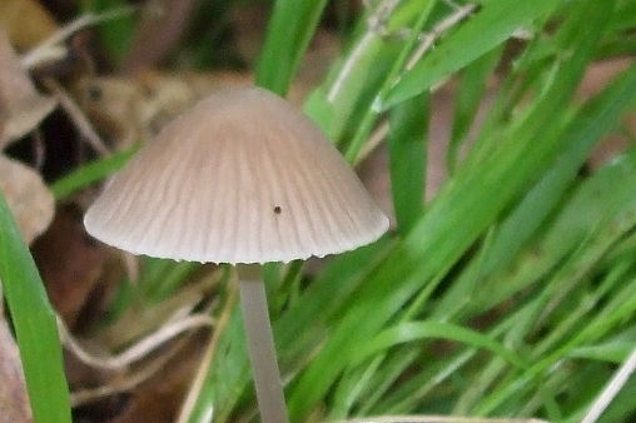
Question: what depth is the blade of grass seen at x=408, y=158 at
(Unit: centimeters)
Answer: 15.8

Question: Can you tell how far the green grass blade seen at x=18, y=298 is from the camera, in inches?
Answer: 5.2

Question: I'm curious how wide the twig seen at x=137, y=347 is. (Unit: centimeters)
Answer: 0.2

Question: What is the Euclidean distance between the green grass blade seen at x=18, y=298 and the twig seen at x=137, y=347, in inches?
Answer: 1.6

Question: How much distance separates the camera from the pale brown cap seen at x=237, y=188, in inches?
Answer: 5.0

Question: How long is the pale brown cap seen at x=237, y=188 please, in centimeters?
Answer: 2.6

